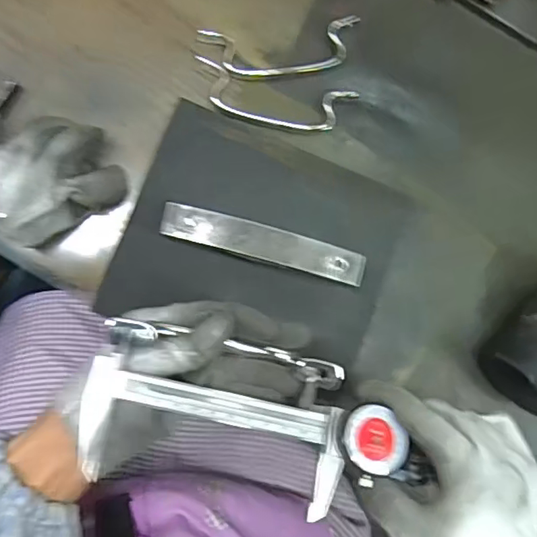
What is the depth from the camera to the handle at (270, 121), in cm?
41.7
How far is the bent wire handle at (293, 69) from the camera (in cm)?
42.3
